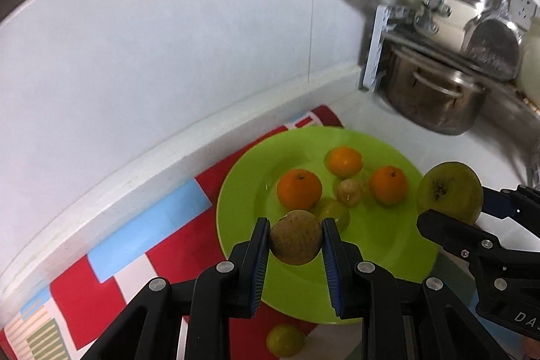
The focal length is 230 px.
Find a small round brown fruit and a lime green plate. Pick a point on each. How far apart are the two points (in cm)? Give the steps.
Small round brown fruit: at (294, 236), depth ≈ 10.3 cm
Lime green plate: at (395, 248), depth ≈ 18.8 cm
Offset across the image ≈ 10.3 cm
Depth offset = 18.8 - 10.3 = 8.5 cm
Total distance = √(offset across the image² + depth offset²) = √(10.3² + 8.5²) = 13.4 cm
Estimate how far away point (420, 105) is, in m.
0.307
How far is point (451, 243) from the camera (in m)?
0.098
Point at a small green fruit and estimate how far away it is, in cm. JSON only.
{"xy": [285, 340], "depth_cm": 12.3}
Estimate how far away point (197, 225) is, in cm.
20.4
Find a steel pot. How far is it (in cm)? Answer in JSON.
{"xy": [432, 95], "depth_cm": 28.3}
